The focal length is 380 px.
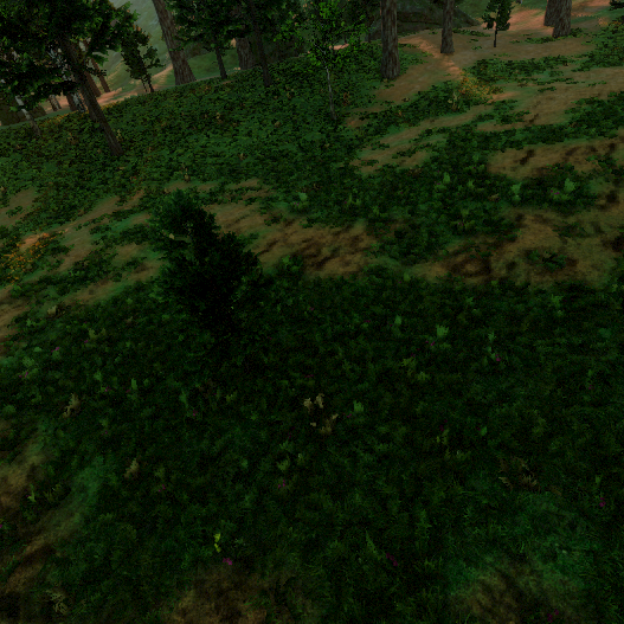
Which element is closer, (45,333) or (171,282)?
(171,282)

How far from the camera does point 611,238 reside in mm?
8726

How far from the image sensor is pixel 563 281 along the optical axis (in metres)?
7.89

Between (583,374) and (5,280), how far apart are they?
16.5m

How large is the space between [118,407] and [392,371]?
16.8 ft

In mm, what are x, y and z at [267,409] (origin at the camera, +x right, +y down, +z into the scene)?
(-777, 1641, 6590)

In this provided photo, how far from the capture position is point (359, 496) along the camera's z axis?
5.08 meters

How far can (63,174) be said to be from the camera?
2075 centimetres

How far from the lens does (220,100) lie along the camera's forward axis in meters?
24.3

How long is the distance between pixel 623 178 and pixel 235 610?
12.9 metres

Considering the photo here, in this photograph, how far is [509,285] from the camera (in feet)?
26.3

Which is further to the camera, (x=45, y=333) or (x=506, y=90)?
(x=506, y=90)

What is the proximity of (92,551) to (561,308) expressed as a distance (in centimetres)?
848

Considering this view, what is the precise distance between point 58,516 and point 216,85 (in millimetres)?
29006

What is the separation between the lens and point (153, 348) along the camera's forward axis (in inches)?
331

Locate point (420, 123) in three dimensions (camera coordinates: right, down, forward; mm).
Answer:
(5331, -9272, 18182)

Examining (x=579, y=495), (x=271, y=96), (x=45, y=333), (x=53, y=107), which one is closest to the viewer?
(x=579, y=495)

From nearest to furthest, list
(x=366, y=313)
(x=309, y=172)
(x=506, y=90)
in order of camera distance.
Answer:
(x=366, y=313) → (x=309, y=172) → (x=506, y=90)

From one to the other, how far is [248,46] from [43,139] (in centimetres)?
2174

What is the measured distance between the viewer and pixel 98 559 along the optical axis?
5057mm

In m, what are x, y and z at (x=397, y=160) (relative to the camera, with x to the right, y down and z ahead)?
(3.34, -5.99, 14.63)

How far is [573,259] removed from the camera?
8.37 meters

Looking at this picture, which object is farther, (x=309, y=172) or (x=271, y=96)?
(x=271, y=96)
